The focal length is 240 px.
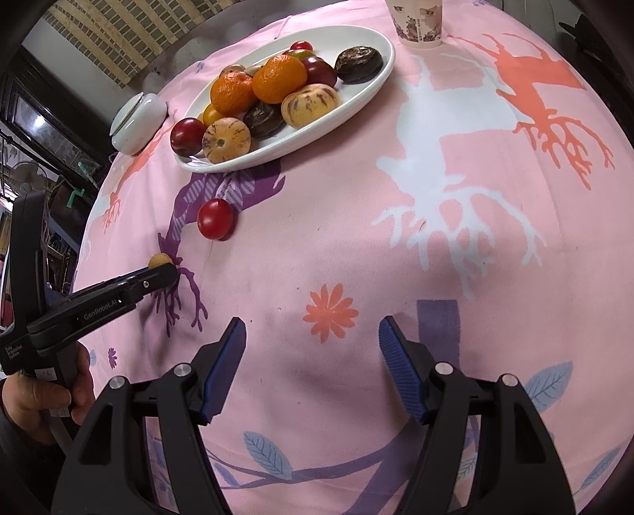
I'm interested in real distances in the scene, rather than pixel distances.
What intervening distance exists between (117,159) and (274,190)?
1.735 feet

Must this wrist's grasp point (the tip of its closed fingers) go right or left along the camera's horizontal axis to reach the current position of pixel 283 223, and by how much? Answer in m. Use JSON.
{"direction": "left", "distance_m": 0.023}

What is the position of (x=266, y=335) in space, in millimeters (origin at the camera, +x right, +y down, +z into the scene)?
(-31, 50, 150)

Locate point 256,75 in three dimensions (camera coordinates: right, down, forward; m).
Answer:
(-0.046, -0.145, 0.149)

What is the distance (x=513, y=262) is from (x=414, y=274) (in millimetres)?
62

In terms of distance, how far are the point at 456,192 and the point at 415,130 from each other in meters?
0.06

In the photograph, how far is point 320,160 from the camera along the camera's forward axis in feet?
0.57

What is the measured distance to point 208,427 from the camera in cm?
14.5

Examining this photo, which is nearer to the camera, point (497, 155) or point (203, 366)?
point (203, 366)

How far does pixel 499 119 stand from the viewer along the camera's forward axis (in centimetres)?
12.0

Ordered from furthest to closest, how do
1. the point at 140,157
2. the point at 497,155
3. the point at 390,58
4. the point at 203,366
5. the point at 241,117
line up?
the point at 140,157, the point at 241,117, the point at 390,58, the point at 497,155, the point at 203,366

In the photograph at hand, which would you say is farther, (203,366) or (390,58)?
(390,58)

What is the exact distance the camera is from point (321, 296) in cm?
14.5

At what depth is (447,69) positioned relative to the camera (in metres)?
0.15

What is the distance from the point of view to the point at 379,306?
130mm

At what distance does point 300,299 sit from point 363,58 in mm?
207

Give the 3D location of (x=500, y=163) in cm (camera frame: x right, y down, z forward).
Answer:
(12.2, -6.3, 11.6)

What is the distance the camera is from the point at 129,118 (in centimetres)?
29.8

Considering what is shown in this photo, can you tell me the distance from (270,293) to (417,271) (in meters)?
0.09

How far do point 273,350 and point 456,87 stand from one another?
0.827 feet

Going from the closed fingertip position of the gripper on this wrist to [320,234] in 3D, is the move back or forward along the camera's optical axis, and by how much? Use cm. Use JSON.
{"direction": "forward", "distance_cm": 2.7}

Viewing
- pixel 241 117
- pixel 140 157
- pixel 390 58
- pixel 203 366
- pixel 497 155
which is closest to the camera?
pixel 203 366

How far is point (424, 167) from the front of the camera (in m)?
0.14

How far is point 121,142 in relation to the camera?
31.8 cm

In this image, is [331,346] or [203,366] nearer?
[203,366]

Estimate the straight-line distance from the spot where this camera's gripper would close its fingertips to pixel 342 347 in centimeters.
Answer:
2.0

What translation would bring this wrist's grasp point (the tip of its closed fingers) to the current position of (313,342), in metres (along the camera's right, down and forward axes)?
(-0.002, 0.012, 0.009)
